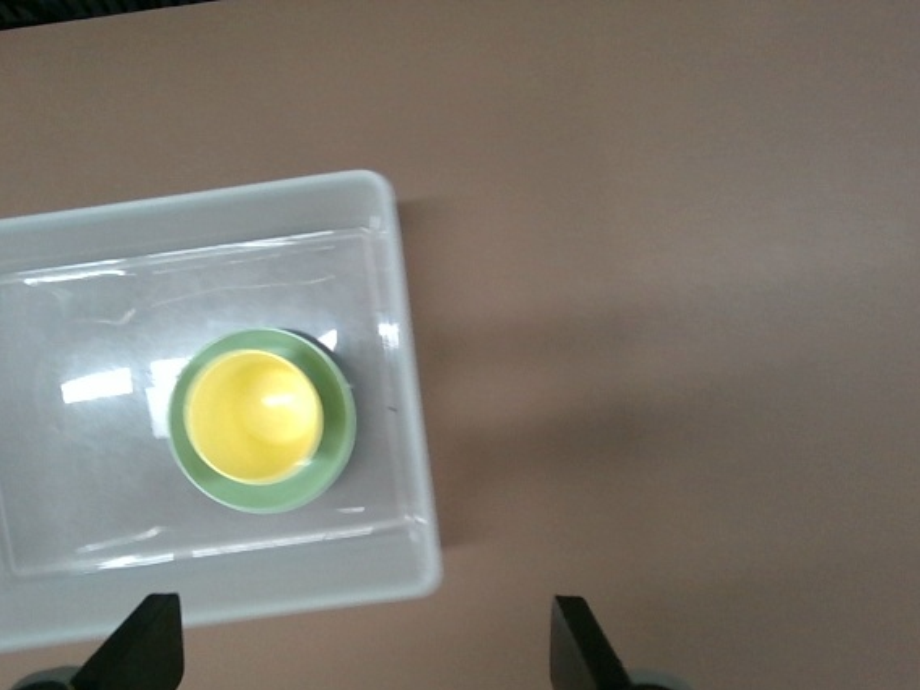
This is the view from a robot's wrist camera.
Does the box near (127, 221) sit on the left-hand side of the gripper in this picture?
Yes
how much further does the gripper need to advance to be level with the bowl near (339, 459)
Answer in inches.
9.2 inches
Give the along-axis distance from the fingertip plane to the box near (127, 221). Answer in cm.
21.0 centimetres
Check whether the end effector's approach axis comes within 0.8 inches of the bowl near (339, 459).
No
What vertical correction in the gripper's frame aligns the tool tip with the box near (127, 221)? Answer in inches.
Up: 5.7 inches
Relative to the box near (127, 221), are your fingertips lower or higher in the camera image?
Lower
